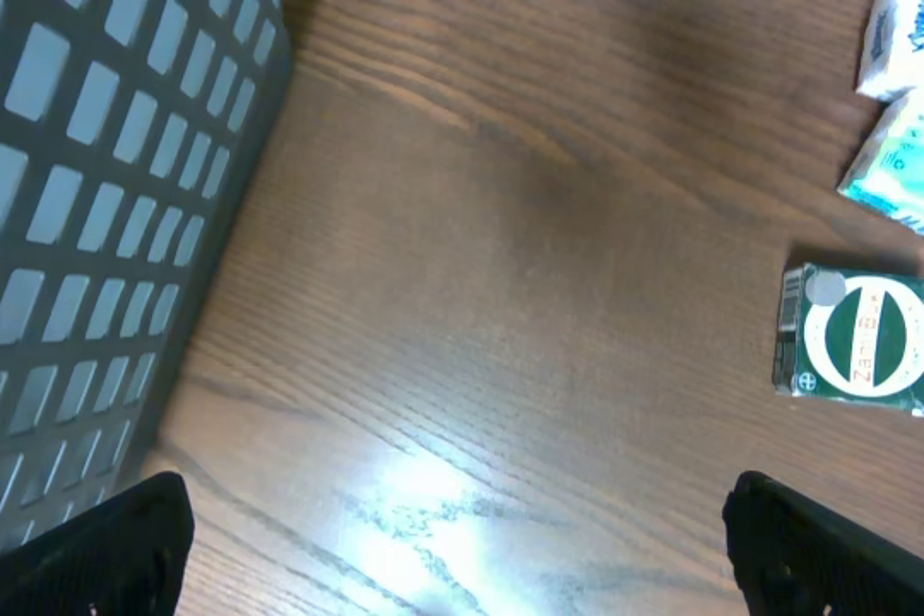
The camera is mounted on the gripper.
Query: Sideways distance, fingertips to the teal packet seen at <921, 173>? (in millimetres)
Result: 217 mm to the right.
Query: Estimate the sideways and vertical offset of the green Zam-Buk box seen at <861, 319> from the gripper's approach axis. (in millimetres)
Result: 192 mm to the right; 45 mm down.
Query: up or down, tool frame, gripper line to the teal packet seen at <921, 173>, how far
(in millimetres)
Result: 17 mm up.
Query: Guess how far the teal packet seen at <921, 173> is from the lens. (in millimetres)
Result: 253 mm.
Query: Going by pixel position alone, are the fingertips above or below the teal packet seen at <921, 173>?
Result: Below.
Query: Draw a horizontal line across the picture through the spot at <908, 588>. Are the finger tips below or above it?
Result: Above.
